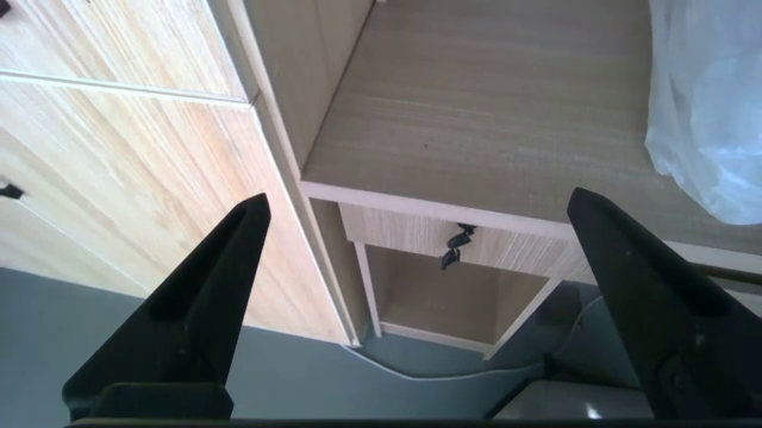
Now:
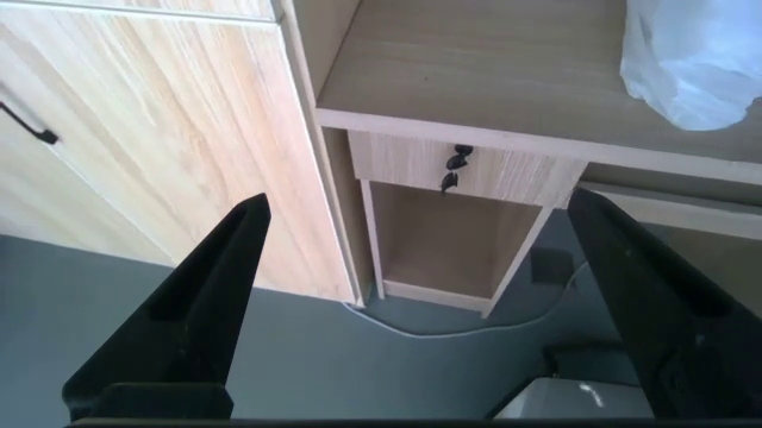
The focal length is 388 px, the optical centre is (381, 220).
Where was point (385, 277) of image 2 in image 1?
[382, 319]
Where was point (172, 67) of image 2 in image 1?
[136, 137]
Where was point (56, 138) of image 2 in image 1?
[21, 192]
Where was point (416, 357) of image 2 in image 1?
[413, 402]
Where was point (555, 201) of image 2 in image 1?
[567, 275]
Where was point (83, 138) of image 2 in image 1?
[50, 193]
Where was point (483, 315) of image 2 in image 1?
[486, 357]
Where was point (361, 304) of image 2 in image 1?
[357, 344]
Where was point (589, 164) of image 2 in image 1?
hidden
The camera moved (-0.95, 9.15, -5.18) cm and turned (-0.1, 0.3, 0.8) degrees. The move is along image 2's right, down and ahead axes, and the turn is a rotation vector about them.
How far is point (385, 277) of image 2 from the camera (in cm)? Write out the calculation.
In image 1: (382, 319)
Lens distortion: small
With the camera's turn undone = (382, 319) rotated by (0.1, -0.3, -0.8) degrees = (381, 318)
Parallax in y = 318 − 277 = 41 px
Pixels from centre = 318 − 220 = 98 px
Depth = (focal length × move down − pixels from centre × move ahead) / parallax = (388 × 9.15 − 98 × (-5.18)) / 41 = (3550.2 − (-507.64)) / 41 = 4057.84 / 41 = 99.0 cm
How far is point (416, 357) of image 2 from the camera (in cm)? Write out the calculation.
In image 1: (413, 402)
Lens distortion: small
With the camera's turn undone = (413, 402) rotated by (0.1, -0.3, -0.8) degrees = (413, 401)
Parallax in y = 401 − 357 = 44 px
Pixels from centre = 401 − 220 = 181 px
Depth = (focal length × move down − pixels from centre × move ahead) / parallax = (388 × 9.15 − 181 × (-5.18)) / 44 = (3550.2 − (-937.58)) / 44 = 4487.78 / 44 = 102.0 cm
